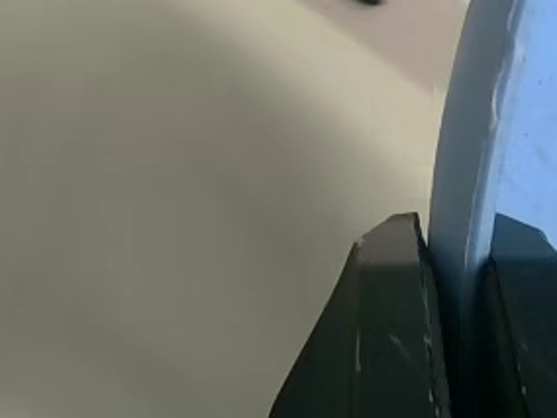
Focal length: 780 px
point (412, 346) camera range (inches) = 3
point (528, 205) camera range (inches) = 4
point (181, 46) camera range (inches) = 14
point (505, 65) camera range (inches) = 3
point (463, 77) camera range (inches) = 3
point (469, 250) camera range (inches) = 3
